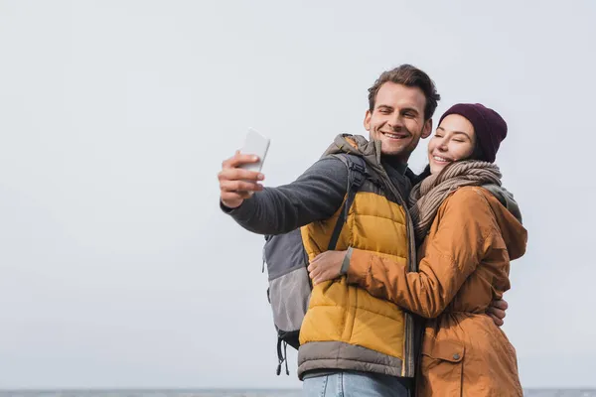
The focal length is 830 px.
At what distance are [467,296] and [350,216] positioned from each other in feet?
2.46

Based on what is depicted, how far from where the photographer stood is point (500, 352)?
13.6ft

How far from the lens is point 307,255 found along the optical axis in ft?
13.9

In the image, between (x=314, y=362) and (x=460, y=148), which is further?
(x=460, y=148)

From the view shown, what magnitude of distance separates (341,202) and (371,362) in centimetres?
77

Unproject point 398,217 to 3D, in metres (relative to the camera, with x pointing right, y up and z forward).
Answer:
(0.51, -0.10, 4.16)

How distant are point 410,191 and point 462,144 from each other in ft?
1.27

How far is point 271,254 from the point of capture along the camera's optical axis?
438 centimetres

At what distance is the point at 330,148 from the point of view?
4238mm

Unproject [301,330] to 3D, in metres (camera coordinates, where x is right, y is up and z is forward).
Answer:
(0.02, -0.64, 4.02)

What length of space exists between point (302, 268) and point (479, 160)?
1251mm

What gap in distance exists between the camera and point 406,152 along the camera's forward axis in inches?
185

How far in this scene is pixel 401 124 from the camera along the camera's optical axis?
183 inches

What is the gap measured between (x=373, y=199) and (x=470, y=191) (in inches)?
20.6

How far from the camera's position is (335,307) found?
3.93 meters

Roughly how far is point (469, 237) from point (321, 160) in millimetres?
823

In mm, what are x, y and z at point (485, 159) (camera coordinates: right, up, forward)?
(1066, 223, 4707)

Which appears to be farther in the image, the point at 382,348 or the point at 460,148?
the point at 460,148

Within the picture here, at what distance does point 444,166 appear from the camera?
4605mm

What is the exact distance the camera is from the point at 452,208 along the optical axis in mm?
4148

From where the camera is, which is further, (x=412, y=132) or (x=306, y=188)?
(x=412, y=132)
